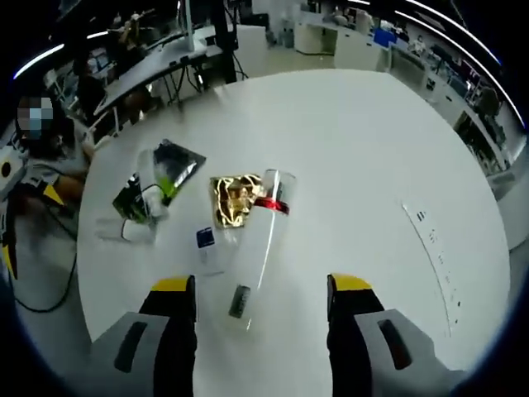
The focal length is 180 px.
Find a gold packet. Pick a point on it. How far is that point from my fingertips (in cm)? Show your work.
Where the fingertips would meet: pixel (275, 271), depth ≈ 12.8 cm
Gold packet: pixel (234, 202), depth ≈ 20.8 cm
Forward = object depth - fingertip depth = 20.8 - 12.8 = 8.0 cm
Right of the fingertips ≈ -4.4 cm
Down from the fingertips ≈ -5.2 cm
Straight-line distance = √(forward² + right² + down²) = √(8.0² + (-4.4)² + (-5.2)²) = 10.5 cm
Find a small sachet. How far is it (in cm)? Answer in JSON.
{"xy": [204, 240], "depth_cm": 19.6}
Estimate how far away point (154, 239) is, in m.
0.201
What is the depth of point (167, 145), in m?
0.280
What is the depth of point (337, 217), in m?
0.202
